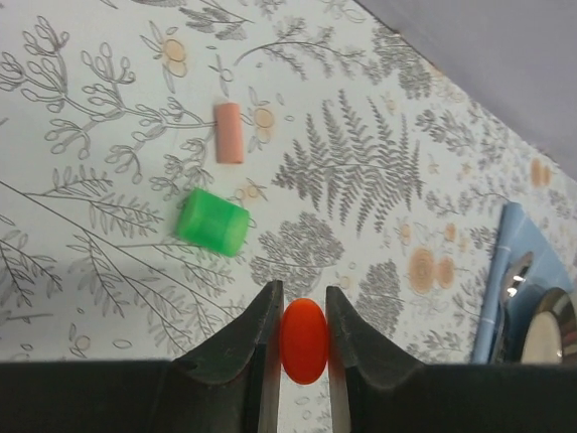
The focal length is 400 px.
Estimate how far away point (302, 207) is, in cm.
24.9
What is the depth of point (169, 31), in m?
0.189
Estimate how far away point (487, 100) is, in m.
0.403
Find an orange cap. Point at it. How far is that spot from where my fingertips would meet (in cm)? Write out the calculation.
Where the fingertips would meet: at (304, 293), depth ≈ 14.9 cm
Orange cap: at (303, 326), depth ≈ 12.2 cm
Forward = object depth − fingertip depth = 12.2 − 14.9 = -2.7 cm
Right of the fingertips ≈ 0.0 cm
Down from the fingertips ≈ 0.7 cm
Distance = √(forward² + right² + down²) = √((-2.7)² + 0.0² + 0.7²) = 2.8 cm
